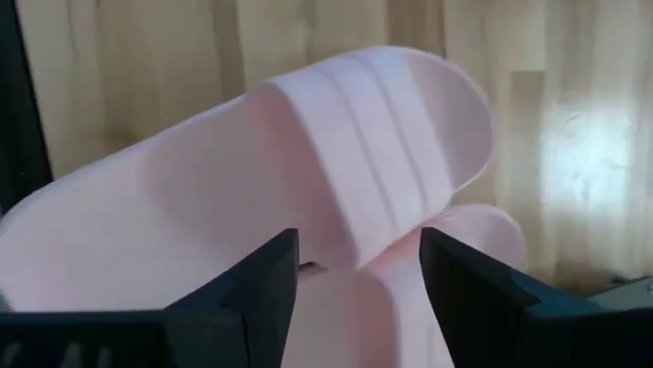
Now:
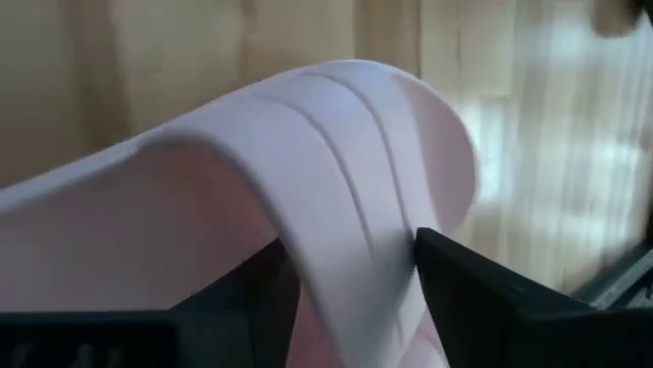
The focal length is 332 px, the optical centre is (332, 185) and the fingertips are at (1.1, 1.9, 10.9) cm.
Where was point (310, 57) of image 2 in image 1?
[352, 45]
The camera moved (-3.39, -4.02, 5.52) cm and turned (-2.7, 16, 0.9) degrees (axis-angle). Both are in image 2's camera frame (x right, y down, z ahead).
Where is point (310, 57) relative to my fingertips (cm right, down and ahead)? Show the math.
Match in image 1: (352, 45)
Lens distortion: small
Without the rotation = (352, 45) rotated by (2.7, -16, -0.9) degrees = (255, 23)
Parallax in x = 255 - 310 = -55 px
Pixels from centre = 255 - 332 = -77 px
Depth = (focal length * move right - pixels from centre * move ahead) / parallax = (332 * (-3.39) - (-77) * 5.52) / (-55) = (-1125.48 - (-425.04)) / (-55) = -700.44 / (-55) = 12.7 cm
Right of the camera = (x - centre x) * depth / focal length = (310 - 332) * 12.7 / 332 = -0.8 cm
Down from the camera = (y - centre y) * depth / focal length = (57 - 185) * 12.7 / 332 = -4.9 cm
From the fingertips = (right, down, depth) - fingertips = (-0.8, -4.9, 12.7) - (1.1, 1.9, 10.9) = (-1.9, -6.8, 1.8) cm
Between the fingers? no
